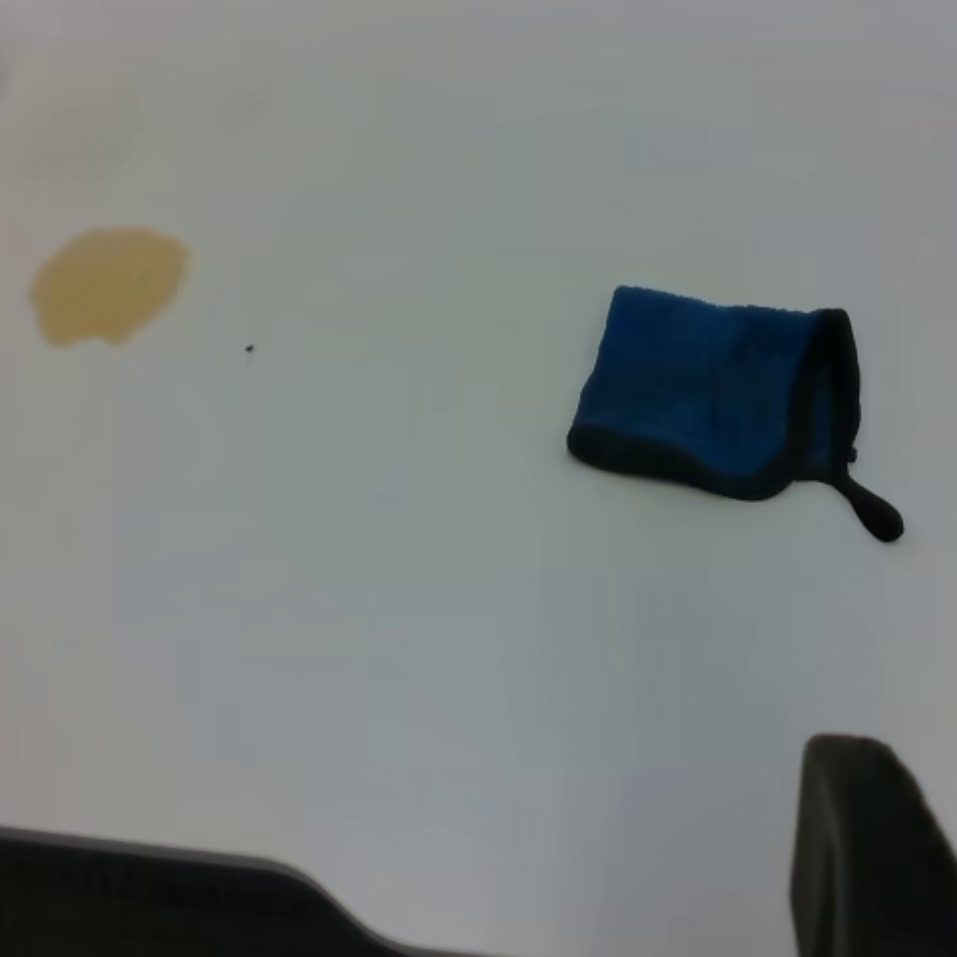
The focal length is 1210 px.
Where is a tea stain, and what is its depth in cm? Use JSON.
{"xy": [108, 280], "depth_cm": 62.3}
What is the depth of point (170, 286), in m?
0.621
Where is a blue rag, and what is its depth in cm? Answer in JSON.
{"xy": [724, 399], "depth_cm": 57.2}
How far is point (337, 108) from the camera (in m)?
0.692
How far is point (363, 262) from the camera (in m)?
0.630
